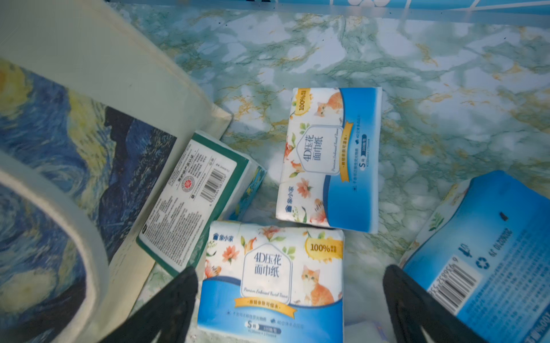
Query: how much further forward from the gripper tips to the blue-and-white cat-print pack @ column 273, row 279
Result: About 46 millimetres.
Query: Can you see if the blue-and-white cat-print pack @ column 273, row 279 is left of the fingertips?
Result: Yes.
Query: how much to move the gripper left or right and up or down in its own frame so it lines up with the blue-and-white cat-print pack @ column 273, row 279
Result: 11 millimetres to the left, 68 millimetres down.
